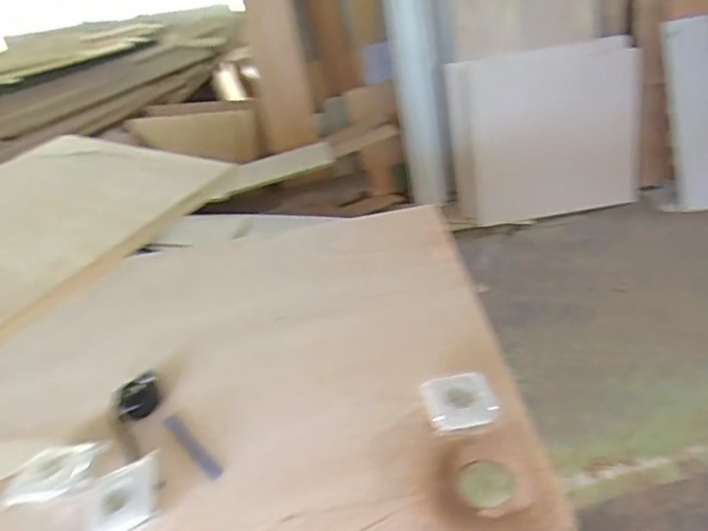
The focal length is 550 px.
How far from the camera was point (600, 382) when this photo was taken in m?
1.630

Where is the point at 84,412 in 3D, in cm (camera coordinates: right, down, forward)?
(-39.2, 21.4, 81.0)

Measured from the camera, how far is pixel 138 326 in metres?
0.936

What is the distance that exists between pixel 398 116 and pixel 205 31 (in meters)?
1.014

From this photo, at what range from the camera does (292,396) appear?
0.803m

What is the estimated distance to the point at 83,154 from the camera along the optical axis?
1466 millimetres

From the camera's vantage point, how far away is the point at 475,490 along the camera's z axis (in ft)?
2.118

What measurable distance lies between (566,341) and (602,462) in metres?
0.434

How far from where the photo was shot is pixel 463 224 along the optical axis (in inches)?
94.54

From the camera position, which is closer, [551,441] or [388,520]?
[388,520]

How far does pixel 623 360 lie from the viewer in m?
1.685

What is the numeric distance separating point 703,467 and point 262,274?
1.256m

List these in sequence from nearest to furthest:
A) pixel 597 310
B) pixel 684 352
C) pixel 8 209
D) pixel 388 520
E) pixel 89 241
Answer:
pixel 388 520 → pixel 89 241 → pixel 8 209 → pixel 684 352 → pixel 597 310

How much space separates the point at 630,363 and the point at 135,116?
2.273 meters

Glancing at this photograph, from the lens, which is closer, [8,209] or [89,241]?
[89,241]

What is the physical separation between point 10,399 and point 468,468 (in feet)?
2.296

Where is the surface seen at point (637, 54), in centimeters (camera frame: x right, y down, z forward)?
(107.9, -80.2, 204.4)

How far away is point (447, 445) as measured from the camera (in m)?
0.673

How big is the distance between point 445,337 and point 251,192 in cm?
159.3

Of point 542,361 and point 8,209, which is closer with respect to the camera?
point 8,209

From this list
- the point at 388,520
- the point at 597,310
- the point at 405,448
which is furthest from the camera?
the point at 597,310

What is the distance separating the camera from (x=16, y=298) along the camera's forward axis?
1.028 meters

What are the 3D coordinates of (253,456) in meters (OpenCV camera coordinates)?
(-0.131, 0.252, 0.724)
